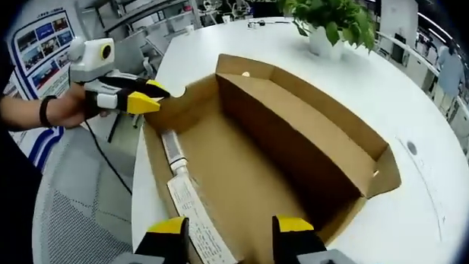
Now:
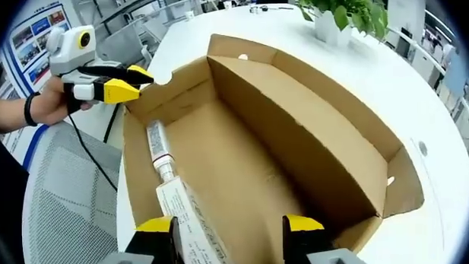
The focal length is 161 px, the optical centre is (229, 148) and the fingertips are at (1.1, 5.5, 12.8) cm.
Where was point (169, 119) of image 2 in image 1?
[182, 128]
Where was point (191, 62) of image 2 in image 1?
[202, 78]
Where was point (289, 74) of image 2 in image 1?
[286, 88]
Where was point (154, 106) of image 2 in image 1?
[168, 116]
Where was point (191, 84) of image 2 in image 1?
[201, 97]
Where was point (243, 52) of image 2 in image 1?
[246, 69]
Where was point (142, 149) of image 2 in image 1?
[159, 153]
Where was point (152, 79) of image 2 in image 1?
[168, 93]
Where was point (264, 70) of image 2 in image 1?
[264, 85]
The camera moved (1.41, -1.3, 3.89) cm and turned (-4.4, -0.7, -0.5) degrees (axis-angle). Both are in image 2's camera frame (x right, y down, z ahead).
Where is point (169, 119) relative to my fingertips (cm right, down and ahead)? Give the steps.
In image 1: (182, 128)
Lens distortion: too large to triangulate
Depth by eye ≈ 26.4 cm
Right of the camera ≈ -10.4 cm
Down from the camera ≈ -4.9 cm
From the fingertips = (right, down, depth) - fingertips = (-10.4, -4.9, 26.4) - (1.1, 5.5, 12.8) = (-11.5, -10.4, 13.6) cm
Would closing now pinch that exact spot? no
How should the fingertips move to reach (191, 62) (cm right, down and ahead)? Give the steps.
In image 1: (202, 78)
Lens distortion: too large to triangulate
Depth by eye ≈ 21.9 cm
Right of the camera ≈ -6.0 cm
Down from the camera ≈ -13.2 cm
From the fingertips = (right, down, depth) - fingertips = (-6.0, -13.2, 21.9) - (1.1, 5.5, 12.8) = (-7.1, -18.7, 9.1) cm
Would closing now pinch that exact spot? no
